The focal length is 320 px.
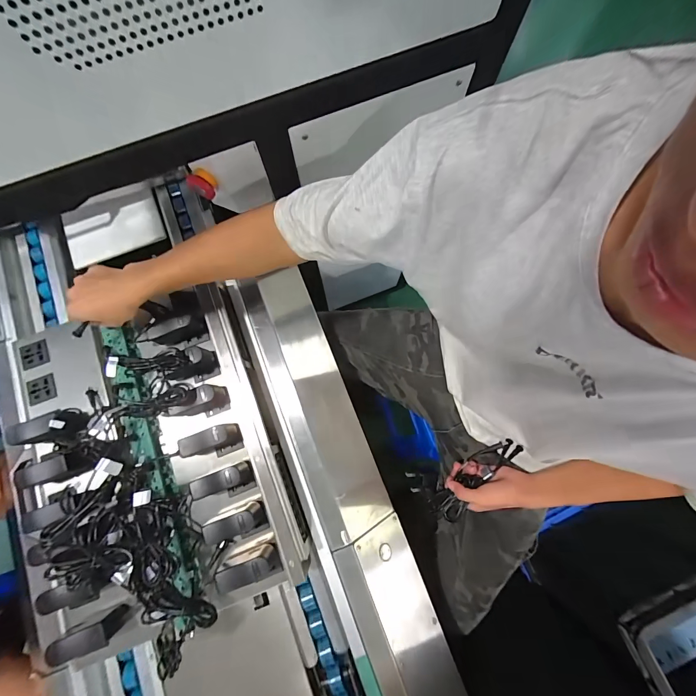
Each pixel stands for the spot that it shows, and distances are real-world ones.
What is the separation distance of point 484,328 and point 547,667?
2.377 feet

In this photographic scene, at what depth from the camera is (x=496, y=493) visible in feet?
1.617

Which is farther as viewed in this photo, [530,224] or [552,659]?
[552,659]

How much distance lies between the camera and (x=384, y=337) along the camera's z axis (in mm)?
662

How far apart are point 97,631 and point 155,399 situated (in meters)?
0.292

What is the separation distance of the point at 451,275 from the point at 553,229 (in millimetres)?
125

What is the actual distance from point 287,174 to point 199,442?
15.30 inches

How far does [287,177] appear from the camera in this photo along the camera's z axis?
0.447 meters

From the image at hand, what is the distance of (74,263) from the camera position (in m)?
0.605

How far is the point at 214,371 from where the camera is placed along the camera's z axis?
518 mm

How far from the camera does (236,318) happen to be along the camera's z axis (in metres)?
0.536

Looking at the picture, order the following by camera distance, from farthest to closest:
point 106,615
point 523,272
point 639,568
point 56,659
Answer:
point 639,568, point 106,615, point 56,659, point 523,272

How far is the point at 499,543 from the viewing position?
58.1 cm

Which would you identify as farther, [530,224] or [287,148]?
[287,148]

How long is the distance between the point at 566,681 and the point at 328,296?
3.297ft

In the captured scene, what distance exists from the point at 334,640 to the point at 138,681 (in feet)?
0.948

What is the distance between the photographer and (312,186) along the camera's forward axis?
0.363m

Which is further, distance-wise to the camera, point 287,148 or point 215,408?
point 215,408

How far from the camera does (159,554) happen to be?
1.336ft

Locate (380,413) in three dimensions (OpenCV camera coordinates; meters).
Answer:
(0.111, 0.225, 1.110)

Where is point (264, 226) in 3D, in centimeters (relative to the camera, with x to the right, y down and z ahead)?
(-9.9, -14.4, 38.5)

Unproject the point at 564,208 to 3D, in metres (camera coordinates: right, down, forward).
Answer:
(0.148, -0.095, 0.221)

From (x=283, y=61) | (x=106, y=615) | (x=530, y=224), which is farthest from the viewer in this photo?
(x=106, y=615)
